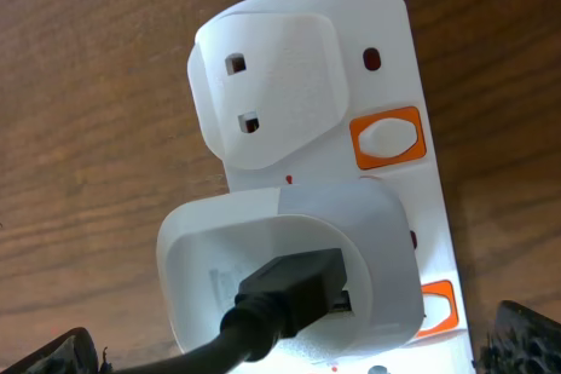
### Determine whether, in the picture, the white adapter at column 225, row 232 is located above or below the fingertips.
above

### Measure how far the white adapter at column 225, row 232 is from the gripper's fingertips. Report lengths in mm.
31 mm

